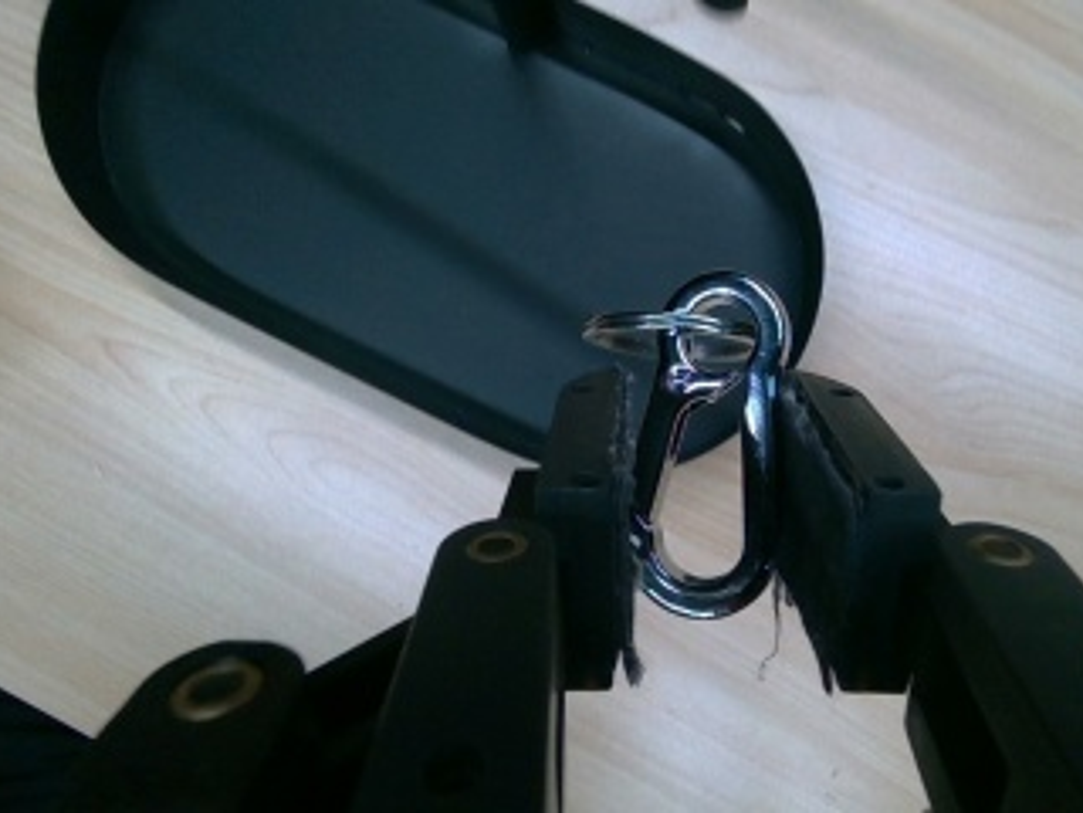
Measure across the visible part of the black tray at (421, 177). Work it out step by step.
True size ≈ 27.2 cm
Opposite edges: (96, 228), (817, 228)
Size in the image = 817 − 96 = 721 px
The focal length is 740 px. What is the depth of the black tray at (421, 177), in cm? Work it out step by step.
Distance = focal length × true size ÷ size in the image = 740 × 27.2 ÷ 721 = 27.9 cm
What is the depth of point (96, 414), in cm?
29.0
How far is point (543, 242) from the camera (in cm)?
28.7
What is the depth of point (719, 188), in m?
0.286
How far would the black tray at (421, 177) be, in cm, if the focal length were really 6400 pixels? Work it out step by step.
Distance = focal length × true size ÷ size in the image = 6400 × 27.2 ÷ 721 = 241.4 cm
